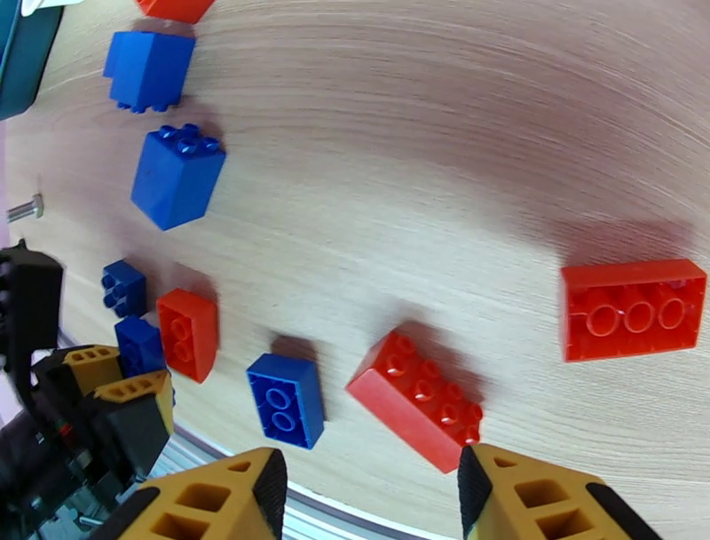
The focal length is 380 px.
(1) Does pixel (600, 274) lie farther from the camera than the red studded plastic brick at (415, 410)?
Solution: No.
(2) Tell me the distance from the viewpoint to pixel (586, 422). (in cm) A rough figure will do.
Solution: About 15 centimeters.
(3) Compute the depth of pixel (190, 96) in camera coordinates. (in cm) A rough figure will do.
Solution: About 16 centimeters.
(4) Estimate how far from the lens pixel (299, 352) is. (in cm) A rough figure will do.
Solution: About 19 centimeters.
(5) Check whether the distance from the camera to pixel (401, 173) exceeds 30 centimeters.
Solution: No.
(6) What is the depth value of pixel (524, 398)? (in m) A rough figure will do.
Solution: About 0.16 meters.
